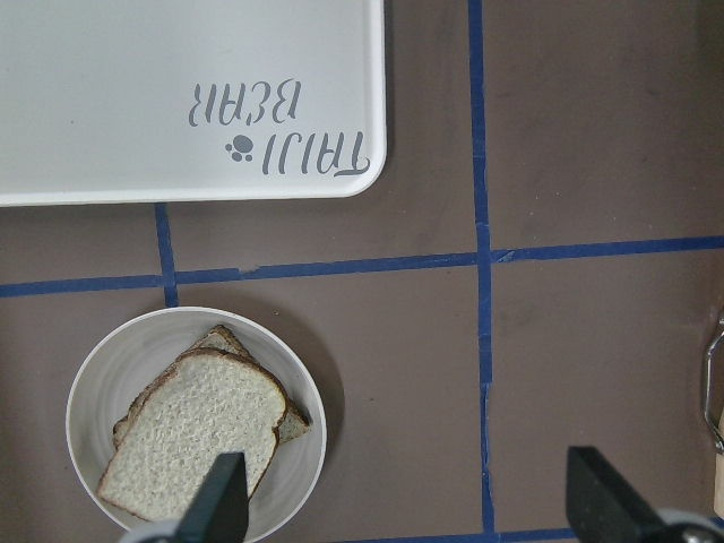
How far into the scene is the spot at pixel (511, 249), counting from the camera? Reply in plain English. Along the camera's viewing axis, the spot at pixel (511, 249) is 0.404 meters out.
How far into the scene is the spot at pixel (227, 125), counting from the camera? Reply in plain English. Along the camera's viewing axis, the spot at pixel (227, 125) is 0.388 meters out.
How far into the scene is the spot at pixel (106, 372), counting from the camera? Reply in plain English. Along the camera's viewing axis, the spot at pixel (106, 372) is 0.405 meters out.
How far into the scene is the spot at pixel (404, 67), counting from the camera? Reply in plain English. Along the camera's viewing axis, the spot at pixel (404, 67) is 0.384 meters out.
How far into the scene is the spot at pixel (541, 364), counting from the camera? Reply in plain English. Along the camera's viewing axis, the spot at pixel (541, 364) is 0.418 meters out.
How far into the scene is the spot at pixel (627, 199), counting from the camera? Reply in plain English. Along the camera's viewing axis, the spot at pixel (627, 199) is 0.398 meters out.
